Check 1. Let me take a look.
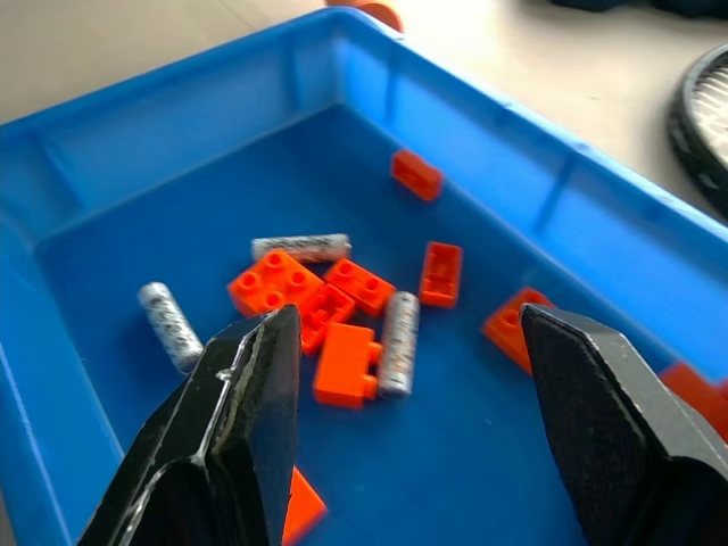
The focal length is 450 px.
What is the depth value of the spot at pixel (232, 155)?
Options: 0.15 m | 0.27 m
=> 0.27 m
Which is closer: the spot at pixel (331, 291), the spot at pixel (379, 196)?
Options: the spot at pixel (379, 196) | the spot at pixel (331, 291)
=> the spot at pixel (331, 291)
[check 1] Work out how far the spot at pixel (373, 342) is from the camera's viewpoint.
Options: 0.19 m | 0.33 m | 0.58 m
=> 0.19 m
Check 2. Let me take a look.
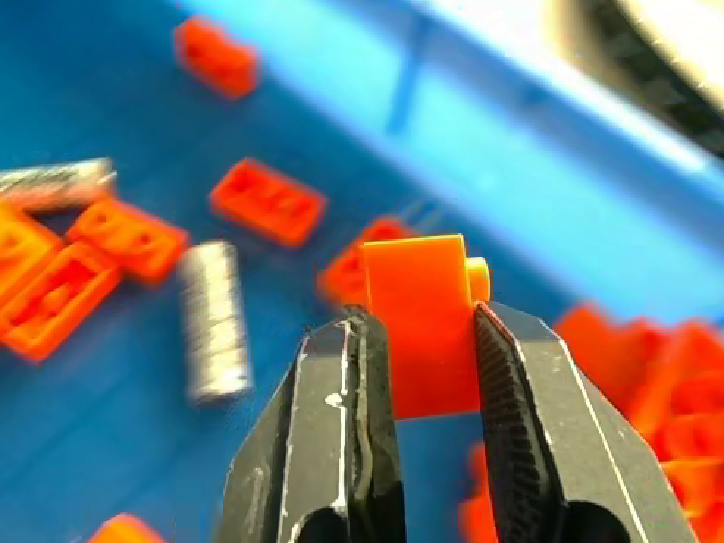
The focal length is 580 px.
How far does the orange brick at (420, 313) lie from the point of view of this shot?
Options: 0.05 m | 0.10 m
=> 0.10 m
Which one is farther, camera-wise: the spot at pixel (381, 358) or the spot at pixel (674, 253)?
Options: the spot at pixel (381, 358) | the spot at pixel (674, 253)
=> the spot at pixel (674, 253)
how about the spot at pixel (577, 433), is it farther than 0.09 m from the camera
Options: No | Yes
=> No
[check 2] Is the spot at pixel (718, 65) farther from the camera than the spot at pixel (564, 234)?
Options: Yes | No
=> Yes
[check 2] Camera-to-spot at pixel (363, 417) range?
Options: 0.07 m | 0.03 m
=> 0.07 m
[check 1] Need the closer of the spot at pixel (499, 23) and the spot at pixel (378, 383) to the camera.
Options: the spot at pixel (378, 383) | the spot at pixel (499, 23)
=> the spot at pixel (378, 383)
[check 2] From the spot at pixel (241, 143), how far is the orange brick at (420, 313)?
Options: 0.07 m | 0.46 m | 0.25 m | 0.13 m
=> 0.13 m
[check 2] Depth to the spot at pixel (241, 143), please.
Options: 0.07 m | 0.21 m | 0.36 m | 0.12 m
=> 0.21 m
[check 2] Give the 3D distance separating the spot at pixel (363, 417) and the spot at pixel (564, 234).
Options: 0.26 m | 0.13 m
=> 0.13 m
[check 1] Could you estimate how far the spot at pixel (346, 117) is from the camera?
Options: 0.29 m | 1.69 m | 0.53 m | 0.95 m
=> 0.29 m
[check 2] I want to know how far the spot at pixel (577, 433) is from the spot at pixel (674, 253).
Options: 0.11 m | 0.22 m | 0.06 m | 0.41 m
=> 0.11 m
